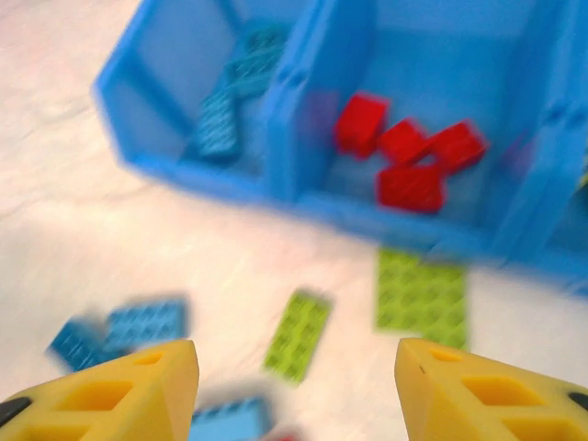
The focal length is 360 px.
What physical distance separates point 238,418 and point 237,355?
0.173 feet

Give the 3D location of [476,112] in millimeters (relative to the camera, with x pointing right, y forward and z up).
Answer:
(160, 307, 94)

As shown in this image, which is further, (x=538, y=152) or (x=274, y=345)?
(x=274, y=345)

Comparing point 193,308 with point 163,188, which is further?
point 163,188

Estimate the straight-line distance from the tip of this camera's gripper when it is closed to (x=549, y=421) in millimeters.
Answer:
54

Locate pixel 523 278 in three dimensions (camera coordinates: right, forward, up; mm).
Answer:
(170, 260, -41)

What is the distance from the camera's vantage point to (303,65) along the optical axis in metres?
0.228

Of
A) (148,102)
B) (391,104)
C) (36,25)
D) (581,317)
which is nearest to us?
(581,317)

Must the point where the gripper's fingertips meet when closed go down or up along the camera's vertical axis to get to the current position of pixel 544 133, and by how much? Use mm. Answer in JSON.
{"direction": "up", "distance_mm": 79}

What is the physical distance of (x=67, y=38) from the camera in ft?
1.571

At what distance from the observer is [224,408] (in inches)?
9.94

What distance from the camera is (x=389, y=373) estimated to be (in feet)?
0.854

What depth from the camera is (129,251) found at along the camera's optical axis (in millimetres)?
345

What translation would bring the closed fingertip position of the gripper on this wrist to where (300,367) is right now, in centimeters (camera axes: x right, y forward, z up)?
(0.7, 17.4, -7.2)

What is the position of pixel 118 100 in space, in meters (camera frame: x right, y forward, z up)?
(-0.135, 0.281, 0.095)

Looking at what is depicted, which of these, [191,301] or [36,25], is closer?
[191,301]

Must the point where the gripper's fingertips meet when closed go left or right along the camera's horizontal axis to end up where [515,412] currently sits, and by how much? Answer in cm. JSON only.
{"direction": "right", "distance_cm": 3.5}

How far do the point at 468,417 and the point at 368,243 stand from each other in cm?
24.1

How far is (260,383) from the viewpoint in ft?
0.912

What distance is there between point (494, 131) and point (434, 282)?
13.7 cm

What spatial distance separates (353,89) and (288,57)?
113 millimetres

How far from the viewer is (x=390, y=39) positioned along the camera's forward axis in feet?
1.155

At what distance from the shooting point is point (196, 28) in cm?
34.0

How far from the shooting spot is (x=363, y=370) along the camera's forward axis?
0.868ft

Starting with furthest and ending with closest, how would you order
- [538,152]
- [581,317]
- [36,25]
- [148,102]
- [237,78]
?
[36,25] → [237,78] → [148,102] → [581,317] → [538,152]

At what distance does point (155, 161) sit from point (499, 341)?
29.6cm

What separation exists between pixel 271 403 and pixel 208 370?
5.8 centimetres
